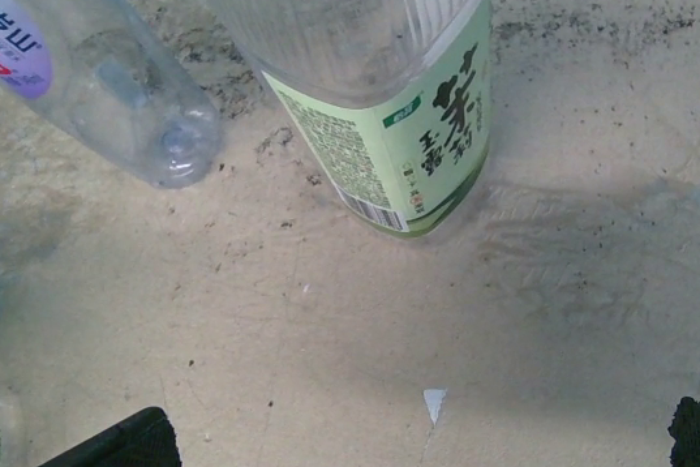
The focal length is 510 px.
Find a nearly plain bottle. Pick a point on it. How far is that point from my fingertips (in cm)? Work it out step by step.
Where the fingertips would meet: at (422, 433), depth ≈ 9.6 cm
Nearly plain bottle: at (85, 63), depth ≈ 17.5 cm
Forward = object depth − fingertip depth = 17.5 − 9.6 = 7.9 cm
Right of the fingertips ≈ -11.6 cm
Down from the fingertips ≈ -10.1 cm
Total distance = √(forward² + right² + down²) = √(7.9² + (-11.6)² + (-10.1)²) = 17.3 cm
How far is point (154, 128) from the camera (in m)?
0.215
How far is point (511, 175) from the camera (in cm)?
23.8
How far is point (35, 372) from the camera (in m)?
0.237
